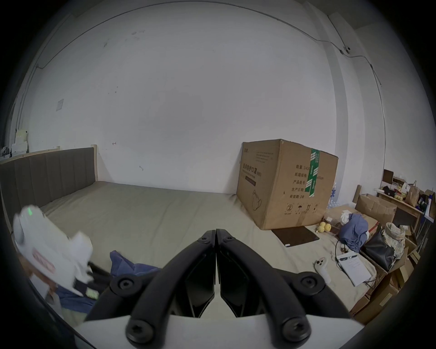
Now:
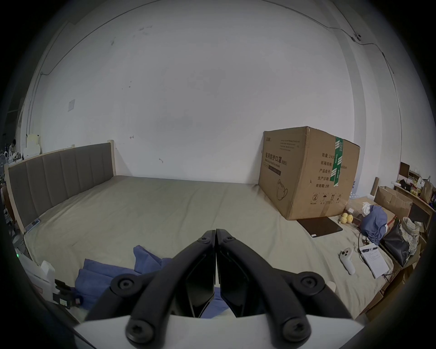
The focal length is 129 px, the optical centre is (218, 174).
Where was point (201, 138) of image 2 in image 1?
[181, 148]
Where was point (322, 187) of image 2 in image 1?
[297, 198]
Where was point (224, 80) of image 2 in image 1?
[206, 91]
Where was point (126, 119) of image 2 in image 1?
[110, 125]
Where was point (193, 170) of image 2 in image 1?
[172, 179]
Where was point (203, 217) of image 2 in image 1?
[177, 226]
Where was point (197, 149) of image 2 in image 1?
[176, 159]
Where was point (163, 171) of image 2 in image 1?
[143, 178]
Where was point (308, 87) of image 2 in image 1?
[290, 99]
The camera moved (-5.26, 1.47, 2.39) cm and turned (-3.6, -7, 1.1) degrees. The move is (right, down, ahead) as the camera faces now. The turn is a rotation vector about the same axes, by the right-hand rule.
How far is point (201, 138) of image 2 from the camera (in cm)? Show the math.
Same point in image 1: (181, 148)
Lens distortion: small
Without the rotation = (181, 148) rotated by (3.6, 7, -1.1) degrees = (197, 141)
Shift in x = 197 − 201 = -4 px, too small to triangulate
Depth by eye ≈ 108.7 cm
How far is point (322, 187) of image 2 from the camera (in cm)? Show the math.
Same point in image 1: (297, 198)
Lens distortion: too large to triangulate
Depth by eye ≈ 55.8 cm
